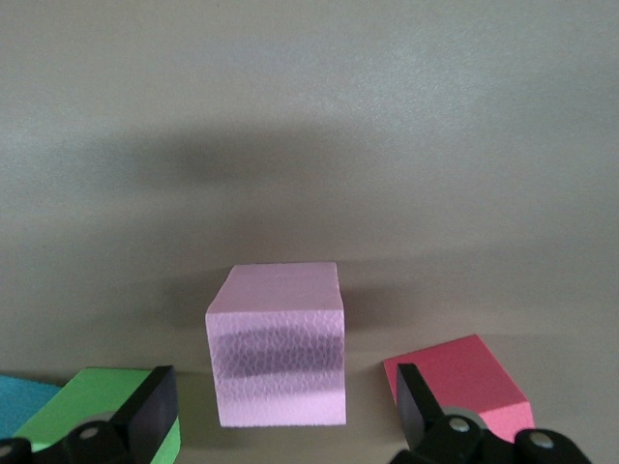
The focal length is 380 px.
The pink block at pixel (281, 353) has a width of 58 millimeters.
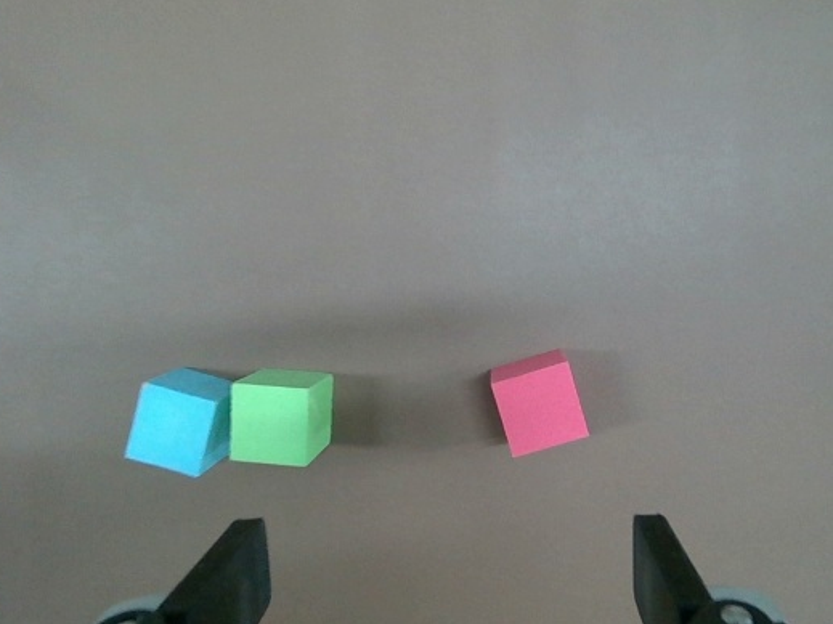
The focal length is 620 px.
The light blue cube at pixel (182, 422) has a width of 69 millimeters.
